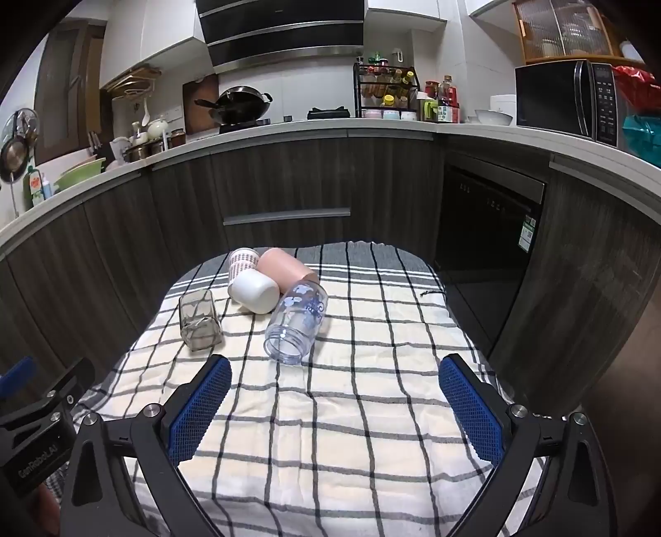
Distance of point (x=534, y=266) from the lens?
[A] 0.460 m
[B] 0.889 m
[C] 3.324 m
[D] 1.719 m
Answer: [A] 0.460 m
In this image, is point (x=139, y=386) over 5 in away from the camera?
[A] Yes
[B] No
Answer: [A] Yes
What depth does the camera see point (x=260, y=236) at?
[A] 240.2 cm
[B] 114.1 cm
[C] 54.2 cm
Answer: [B] 114.1 cm
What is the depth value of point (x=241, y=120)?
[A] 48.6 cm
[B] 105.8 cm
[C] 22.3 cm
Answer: [B] 105.8 cm
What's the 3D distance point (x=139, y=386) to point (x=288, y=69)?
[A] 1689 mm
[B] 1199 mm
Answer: [A] 1689 mm
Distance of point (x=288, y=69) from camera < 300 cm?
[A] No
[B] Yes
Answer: [B] Yes
